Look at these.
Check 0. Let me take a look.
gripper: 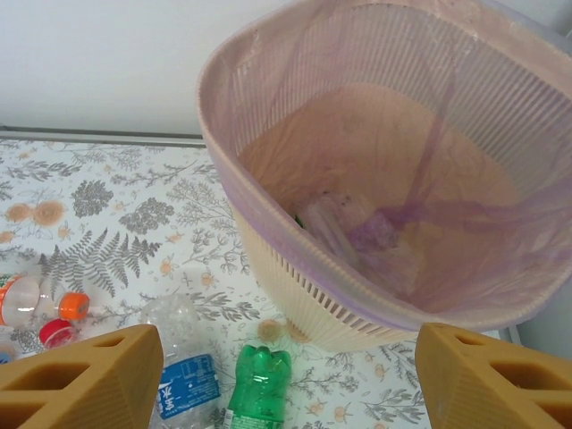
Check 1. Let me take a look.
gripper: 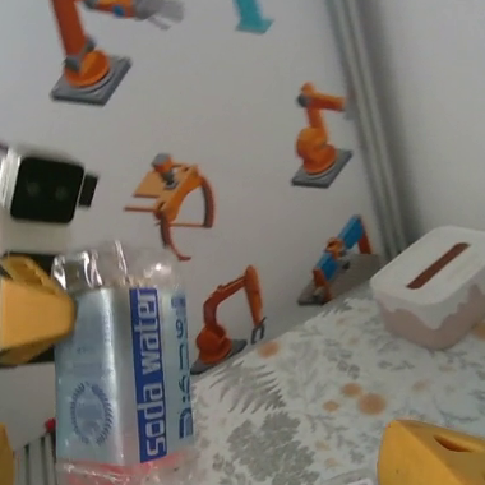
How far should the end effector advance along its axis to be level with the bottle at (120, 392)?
10.5 cm.

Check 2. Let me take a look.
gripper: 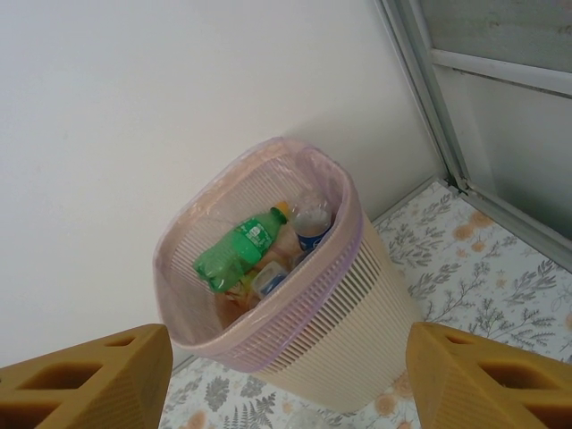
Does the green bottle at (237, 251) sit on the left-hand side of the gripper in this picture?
Yes.

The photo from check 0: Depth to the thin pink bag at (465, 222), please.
38.1 cm.

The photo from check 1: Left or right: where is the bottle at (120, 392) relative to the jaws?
Left.

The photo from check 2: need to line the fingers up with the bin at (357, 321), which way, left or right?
Right.

